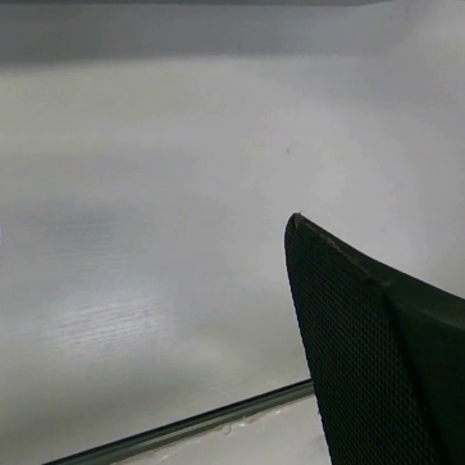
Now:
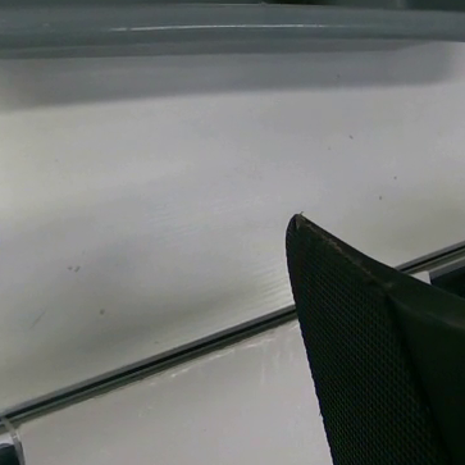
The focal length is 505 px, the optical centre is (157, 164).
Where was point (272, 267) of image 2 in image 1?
[166, 374]
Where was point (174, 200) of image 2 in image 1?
[56, 283]
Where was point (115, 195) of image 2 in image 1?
out of view
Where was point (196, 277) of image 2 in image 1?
[67, 382]
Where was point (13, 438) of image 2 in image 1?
out of view
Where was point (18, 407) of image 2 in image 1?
out of view
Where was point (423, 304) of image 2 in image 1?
on the gripper
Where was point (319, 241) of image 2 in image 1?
on the gripper
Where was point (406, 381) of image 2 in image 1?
on the gripper
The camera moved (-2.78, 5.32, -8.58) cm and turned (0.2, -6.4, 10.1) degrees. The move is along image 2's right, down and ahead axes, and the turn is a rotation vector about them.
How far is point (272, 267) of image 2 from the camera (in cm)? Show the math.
Match in image 1: (166, 374)
Lens distortion: small
Corrected for the turn = (166, 374) rotated by (-0.2, 6.4, -10.1) degrees = (260, 369)
Parallax in y = 369 - 267 = 102 px
Pixels from centre = 369 - 164 = 205 px
Depth = (focal length * move down - pixels from centre * move ahead) / parallax = (505 * 5.32 - 205 * (-8.58)) / 102 = (2686.6 - (-1758.9)) / 102 = 4445.5 / 102 = 43.6 cm
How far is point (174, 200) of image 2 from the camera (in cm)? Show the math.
Match in image 1: (56, 283)
Lens distortion: small
Corrected for the turn = (56, 283) rotated by (-0.2, 6.4, -10.1) degrees = (135, 294)
Parallax in y = 294 - 200 = 94 px
Pixels from centre = 294 - 164 = 130 px
Depth = (focal length * move down - pixels from centre * move ahead) / parallax = (505 * 5.32 - 130 * (-8.58)) / 94 = (2686.6 - (-1115.4)) / 94 = 3802 / 94 = 40.4 cm
